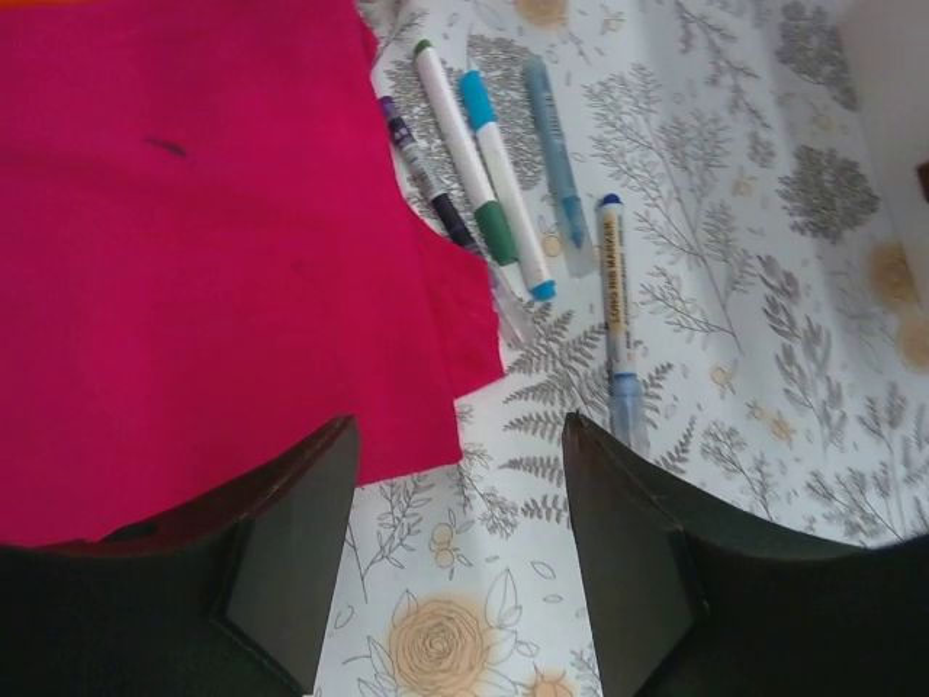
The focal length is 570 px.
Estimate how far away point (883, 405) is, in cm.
30.3
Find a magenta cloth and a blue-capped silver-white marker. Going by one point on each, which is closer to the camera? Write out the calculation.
Magenta cloth: at (227, 282), depth ≈ 24.3 cm
Blue-capped silver-white marker: at (475, 98), depth ≈ 28.8 cm
Depths: 24.3 < 28.8
Answer: magenta cloth
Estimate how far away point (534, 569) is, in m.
0.260
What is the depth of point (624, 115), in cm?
30.9
